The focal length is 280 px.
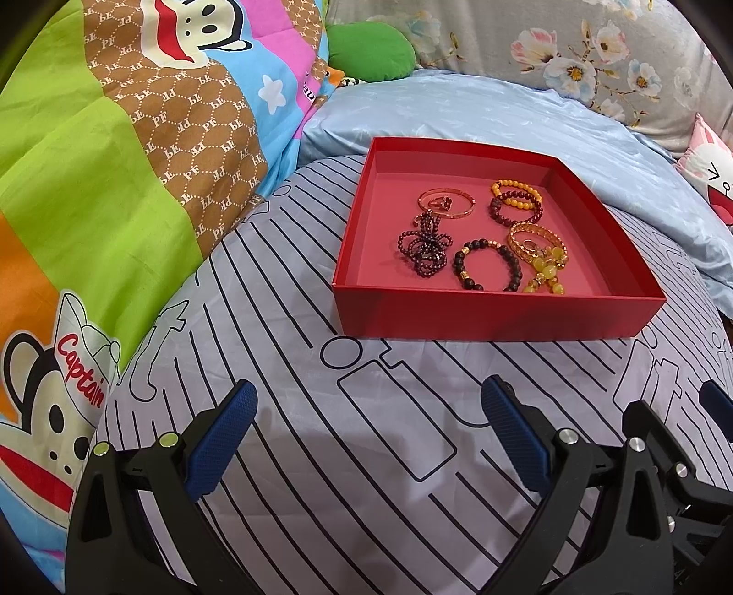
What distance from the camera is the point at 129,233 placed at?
18.4cm

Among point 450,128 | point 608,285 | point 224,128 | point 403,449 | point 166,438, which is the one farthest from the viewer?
point 450,128

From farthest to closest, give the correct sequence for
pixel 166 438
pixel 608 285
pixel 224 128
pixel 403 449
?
pixel 224 128, pixel 608 285, pixel 403 449, pixel 166 438

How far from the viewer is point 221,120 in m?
0.237

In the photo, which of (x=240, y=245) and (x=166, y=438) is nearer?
(x=166, y=438)

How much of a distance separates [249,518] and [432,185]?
343 mm

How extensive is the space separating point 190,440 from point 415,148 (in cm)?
33.7

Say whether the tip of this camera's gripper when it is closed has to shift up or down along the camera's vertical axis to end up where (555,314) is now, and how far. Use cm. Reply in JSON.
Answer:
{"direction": "up", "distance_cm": 2.5}

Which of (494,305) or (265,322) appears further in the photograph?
(265,322)

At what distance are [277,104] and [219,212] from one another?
0.636 feet

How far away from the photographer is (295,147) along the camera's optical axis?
374mm

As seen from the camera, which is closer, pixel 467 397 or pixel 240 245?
pixel 467 397

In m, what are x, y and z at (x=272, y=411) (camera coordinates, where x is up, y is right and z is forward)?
(-0.067, -0.055, 0.150)

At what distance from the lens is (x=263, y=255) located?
23.8 cm

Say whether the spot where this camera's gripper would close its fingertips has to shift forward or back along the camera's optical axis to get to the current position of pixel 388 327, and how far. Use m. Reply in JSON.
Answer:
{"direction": "forward", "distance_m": 0.037}

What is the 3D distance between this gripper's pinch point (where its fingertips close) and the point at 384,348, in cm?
4.5

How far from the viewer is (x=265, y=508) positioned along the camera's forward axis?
11.3 cm

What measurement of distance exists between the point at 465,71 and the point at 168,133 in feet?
3.473

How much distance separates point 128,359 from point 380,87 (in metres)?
0.793

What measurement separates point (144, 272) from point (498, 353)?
0.288m

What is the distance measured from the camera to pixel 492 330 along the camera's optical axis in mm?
159

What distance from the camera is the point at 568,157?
31.3cm

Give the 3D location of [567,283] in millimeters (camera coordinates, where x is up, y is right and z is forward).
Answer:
(12, 171, 195)

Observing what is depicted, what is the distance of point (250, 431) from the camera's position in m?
0.142

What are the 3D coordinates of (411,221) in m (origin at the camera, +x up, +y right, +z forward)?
(0.072, 0.043, 0.256)

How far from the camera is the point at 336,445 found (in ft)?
0.448

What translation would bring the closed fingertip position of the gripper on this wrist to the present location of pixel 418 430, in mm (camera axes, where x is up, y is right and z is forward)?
(-37, 29, 9)
